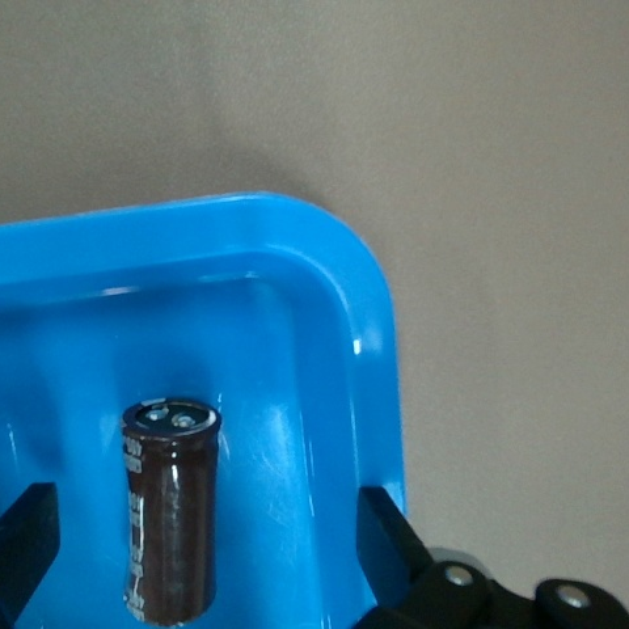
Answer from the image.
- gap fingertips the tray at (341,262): 9.3 centimetres
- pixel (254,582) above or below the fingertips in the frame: below
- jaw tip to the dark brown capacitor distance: 2.6 centimetres
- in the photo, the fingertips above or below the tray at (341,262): below
